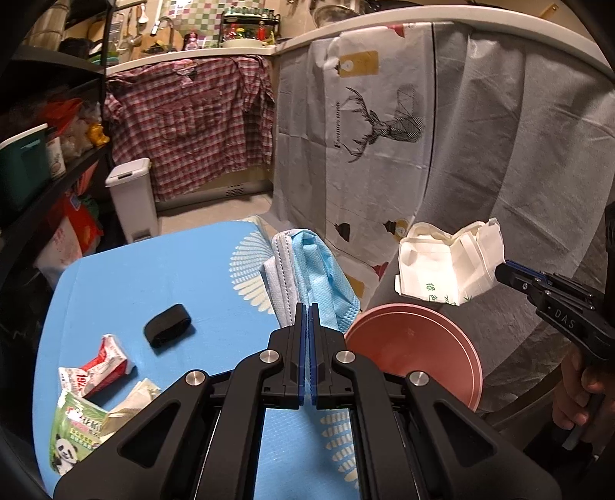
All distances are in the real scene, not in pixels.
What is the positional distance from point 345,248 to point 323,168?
0.803 ft

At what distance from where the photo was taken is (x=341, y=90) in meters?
0.46

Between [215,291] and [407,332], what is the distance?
34.8cm

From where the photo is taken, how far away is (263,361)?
7.5 centimetres

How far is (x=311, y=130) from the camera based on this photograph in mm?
668

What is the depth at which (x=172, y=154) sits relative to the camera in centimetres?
90.5

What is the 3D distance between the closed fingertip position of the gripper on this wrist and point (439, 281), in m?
0.18

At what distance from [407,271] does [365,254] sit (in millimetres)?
400

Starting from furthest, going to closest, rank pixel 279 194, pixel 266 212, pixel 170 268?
pixel 266 212, pixel 279 194, pixel 170 268

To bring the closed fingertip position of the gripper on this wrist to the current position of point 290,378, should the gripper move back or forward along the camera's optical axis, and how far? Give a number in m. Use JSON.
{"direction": "back", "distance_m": 0.059}

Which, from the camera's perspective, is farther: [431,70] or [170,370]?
[431,70]

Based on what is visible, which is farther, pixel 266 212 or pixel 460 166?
pixel 266 212

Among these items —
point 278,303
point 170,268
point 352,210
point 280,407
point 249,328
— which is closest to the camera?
point 280,407

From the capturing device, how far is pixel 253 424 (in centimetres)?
4.9

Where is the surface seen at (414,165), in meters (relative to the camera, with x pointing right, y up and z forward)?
(0.214, 0.171, 0.423)

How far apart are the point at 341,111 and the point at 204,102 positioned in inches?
29.21

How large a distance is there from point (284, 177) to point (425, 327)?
0.86m

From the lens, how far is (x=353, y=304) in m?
0.16

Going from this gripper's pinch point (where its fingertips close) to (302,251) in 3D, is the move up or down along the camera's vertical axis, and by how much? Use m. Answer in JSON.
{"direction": "up", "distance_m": 0.034}

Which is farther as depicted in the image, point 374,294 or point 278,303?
point 374,294

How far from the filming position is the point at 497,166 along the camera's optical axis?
273 mm

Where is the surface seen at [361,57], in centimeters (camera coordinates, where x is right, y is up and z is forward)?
(11.6, 42.0, 37.8)

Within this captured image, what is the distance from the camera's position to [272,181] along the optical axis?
126.0 cm

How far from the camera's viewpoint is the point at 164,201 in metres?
1.08

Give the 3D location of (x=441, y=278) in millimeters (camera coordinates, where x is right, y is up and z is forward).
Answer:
(149, -32, 233)

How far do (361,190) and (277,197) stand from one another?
62.0 centimetres

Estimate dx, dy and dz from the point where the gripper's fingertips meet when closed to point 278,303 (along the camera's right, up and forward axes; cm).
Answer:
(-1.8, 0.2, 1.3)
